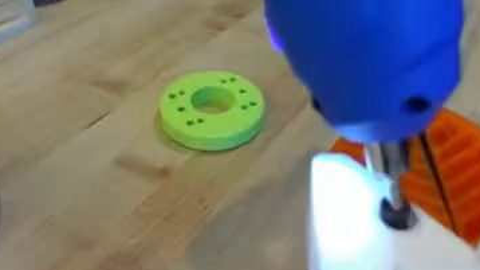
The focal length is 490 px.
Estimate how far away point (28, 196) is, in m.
0.345
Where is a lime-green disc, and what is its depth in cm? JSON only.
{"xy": [209, 102], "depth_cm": 43.4}
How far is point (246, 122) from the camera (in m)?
0.399
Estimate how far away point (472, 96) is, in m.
0.490
